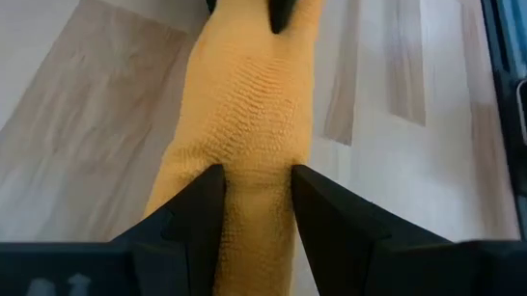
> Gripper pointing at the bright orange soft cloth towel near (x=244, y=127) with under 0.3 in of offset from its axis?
no
